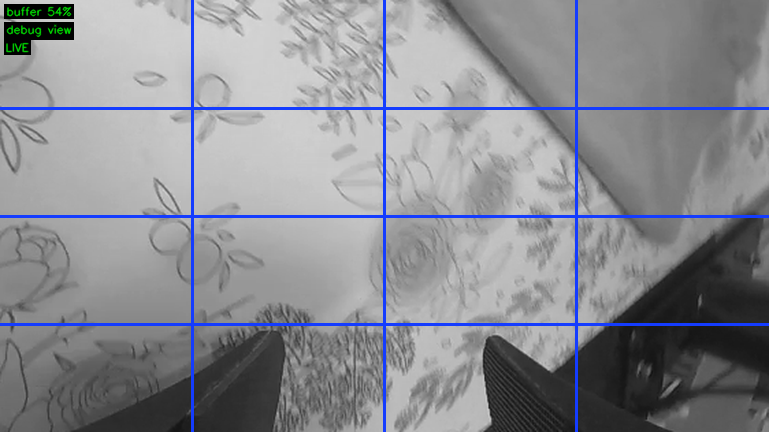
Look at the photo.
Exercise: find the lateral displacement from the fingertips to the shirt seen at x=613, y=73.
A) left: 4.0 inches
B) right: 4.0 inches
B)
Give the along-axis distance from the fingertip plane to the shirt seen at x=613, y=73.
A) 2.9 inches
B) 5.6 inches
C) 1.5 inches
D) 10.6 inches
B)
